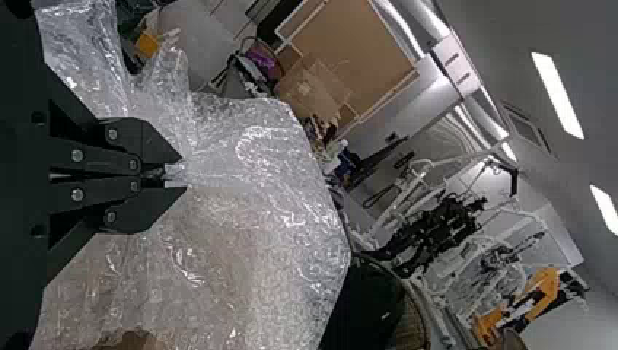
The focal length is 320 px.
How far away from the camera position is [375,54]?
339.2cm

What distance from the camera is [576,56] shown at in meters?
2.724

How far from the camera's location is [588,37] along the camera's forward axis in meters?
2.486

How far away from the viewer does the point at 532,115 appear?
4121mm

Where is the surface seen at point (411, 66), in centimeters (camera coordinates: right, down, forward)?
(109.3, -120.0, 352.7)

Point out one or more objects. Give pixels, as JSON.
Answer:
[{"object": "gathered bubble wrap", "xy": [270, 196]}]

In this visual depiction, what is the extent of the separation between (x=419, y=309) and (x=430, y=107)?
431.1 cm

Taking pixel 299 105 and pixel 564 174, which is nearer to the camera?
pixel 299 105

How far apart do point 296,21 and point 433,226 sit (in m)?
2.389

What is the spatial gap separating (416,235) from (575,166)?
2.921 metres

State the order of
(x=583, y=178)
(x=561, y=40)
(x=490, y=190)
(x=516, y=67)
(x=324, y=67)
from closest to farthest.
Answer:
(x=324, y=67)
(x=561, y=40)
(x=516, y=67)
(x=583, y=178)
(x=490, y=190)

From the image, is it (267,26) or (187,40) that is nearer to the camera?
(187,40)

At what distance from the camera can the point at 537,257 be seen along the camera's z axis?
6179 millimetres

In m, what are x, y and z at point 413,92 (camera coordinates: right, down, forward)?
(1.584, -1.293, 5.042)

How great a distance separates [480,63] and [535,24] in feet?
4.577

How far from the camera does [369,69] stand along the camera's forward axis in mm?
3472

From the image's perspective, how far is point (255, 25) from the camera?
189.55 inches

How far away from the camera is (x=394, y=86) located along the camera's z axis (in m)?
3.620
